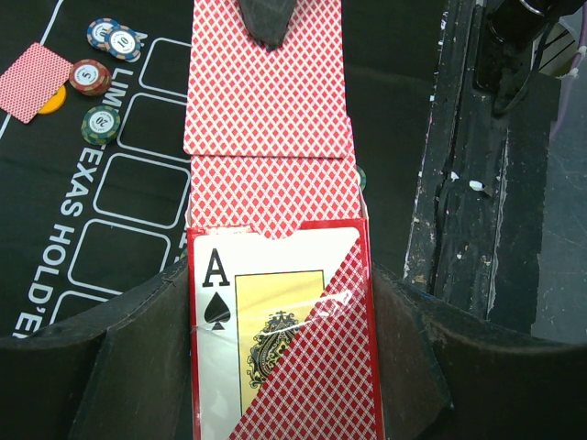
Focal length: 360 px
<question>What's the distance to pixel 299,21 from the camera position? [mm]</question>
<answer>151 mm.</answer>
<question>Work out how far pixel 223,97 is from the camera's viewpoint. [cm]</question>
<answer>13.9 cm.</answer>
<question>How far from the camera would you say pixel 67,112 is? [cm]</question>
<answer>41.0 cm.</answer>
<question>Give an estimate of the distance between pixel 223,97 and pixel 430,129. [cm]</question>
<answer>37.2 cm.</answer>
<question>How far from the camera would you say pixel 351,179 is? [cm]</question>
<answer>13.5 cm.</answer>
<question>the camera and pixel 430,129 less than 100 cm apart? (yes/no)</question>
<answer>Yes.</answer>
